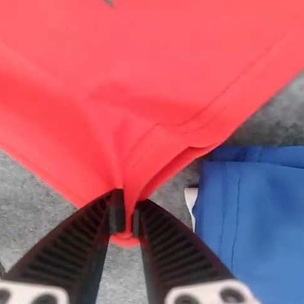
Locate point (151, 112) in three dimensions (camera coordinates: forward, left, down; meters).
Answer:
(0.139, 0.000, -0.019)

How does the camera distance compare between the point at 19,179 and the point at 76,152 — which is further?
the point at 19,179

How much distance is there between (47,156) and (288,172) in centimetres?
12.3

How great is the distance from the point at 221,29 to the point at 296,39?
0.103ft

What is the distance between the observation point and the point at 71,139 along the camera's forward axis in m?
0.152

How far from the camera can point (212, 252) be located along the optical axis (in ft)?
0.304

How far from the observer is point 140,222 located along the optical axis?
0.115m

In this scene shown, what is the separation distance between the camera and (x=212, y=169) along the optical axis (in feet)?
0.464

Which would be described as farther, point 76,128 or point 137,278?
point 137,278

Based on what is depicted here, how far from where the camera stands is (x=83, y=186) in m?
0.157

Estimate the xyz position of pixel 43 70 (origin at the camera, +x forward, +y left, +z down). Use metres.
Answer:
(0.143, 0.054, -0.041)

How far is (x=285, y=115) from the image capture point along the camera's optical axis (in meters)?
0.150

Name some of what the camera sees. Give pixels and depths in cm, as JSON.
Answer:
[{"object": "red shirt", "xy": [127, 83], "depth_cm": 13.9}, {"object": "blue shirt", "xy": [272, 209], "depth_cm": 14.3}]

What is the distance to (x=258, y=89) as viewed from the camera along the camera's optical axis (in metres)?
0.129

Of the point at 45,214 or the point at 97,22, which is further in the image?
the point at 45,214

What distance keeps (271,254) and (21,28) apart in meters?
0.170

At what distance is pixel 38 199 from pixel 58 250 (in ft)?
0.367

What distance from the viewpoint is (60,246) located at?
0.092 m
